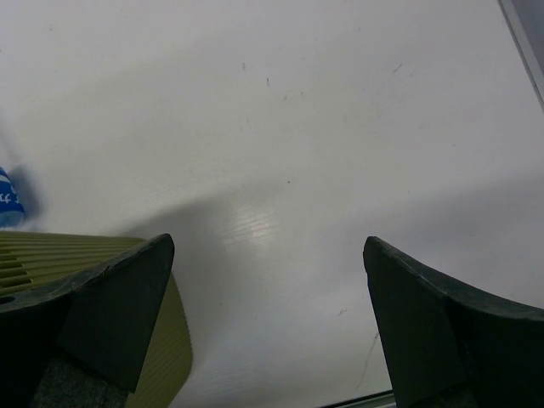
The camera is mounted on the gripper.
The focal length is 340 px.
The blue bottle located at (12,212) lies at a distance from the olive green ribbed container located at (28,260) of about 0.25 metres.
